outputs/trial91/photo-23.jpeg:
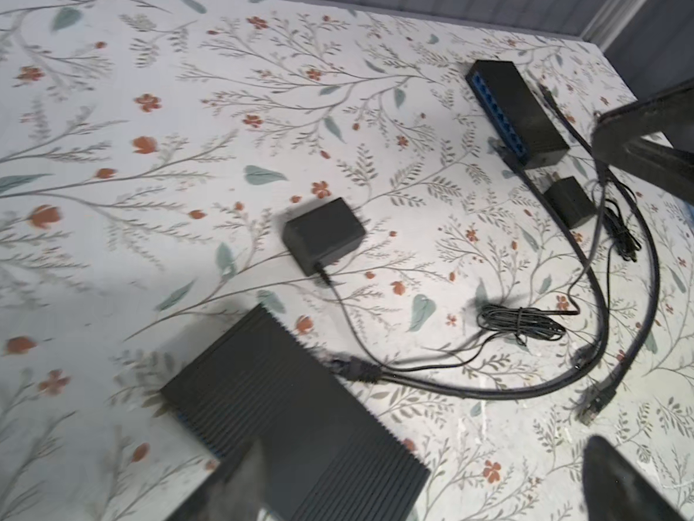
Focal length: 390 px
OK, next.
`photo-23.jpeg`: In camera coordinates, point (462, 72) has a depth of 475mm.
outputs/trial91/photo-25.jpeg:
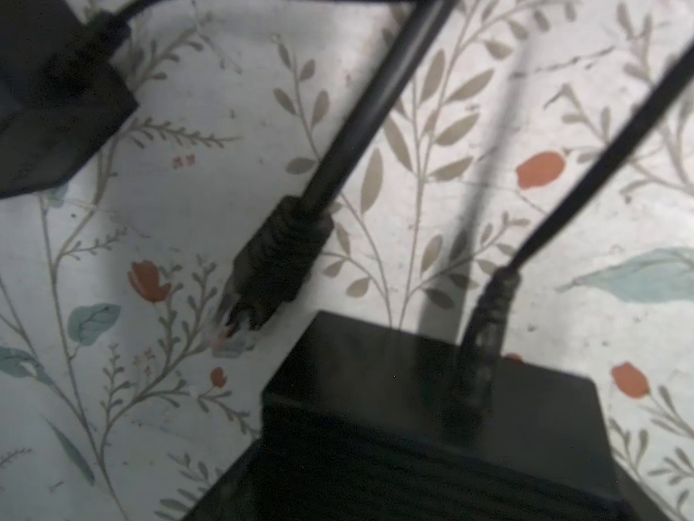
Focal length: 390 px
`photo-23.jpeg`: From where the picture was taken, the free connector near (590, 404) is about 301mm away.
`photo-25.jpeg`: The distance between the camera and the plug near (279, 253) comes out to 84mm.
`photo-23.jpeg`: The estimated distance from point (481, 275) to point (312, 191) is 160mm.
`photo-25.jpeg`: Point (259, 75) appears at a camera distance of 86mm.
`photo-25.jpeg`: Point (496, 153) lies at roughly 73mm from the camera.
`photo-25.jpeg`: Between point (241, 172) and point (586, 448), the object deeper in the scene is point (241, 172).
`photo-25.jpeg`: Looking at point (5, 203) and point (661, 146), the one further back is point (5, 203).
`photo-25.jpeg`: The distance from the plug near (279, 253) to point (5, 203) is 88mm.
